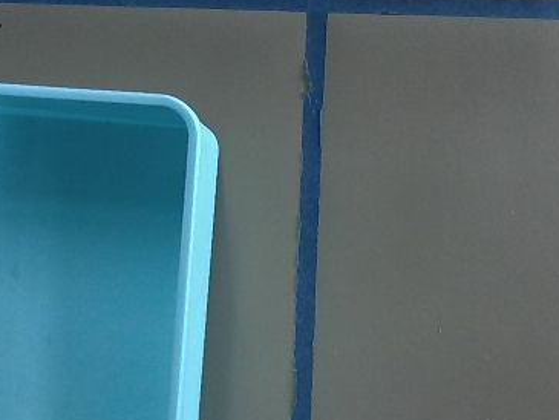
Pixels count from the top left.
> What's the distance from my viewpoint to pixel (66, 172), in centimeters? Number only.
36.5
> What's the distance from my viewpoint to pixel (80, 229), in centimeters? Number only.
36.7
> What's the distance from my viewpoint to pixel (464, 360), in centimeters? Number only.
36.2
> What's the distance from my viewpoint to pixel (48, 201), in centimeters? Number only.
36.7
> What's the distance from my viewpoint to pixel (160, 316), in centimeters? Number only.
36.7
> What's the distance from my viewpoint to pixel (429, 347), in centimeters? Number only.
36.3
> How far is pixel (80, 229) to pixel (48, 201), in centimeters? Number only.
2.2
